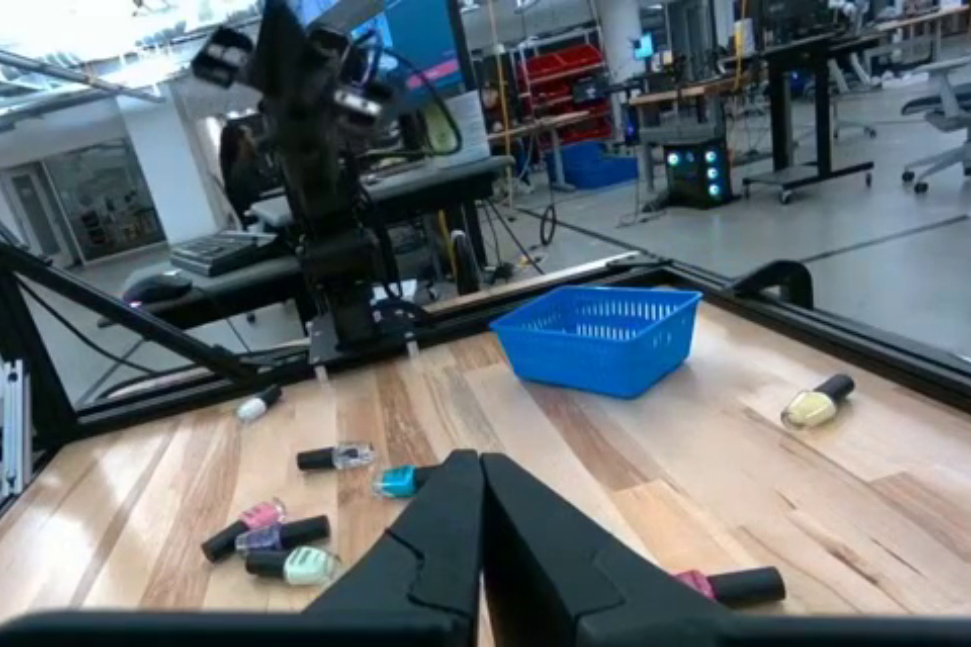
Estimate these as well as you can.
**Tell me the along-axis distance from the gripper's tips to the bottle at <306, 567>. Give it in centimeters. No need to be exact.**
approximately 23 centimeters

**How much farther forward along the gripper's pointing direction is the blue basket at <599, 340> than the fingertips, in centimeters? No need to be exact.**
approximately 38 centimeters

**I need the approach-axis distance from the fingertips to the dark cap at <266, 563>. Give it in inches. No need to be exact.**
approximately 10 inches

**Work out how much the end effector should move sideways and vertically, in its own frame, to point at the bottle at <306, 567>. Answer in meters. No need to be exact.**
0.08 meters to the left and 0.20 meters down

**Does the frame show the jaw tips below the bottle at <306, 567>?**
no

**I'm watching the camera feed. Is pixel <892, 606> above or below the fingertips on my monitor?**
below

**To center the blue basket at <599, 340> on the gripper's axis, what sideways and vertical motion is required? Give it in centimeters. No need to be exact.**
13 centimeters to the right and 10 centimeters down

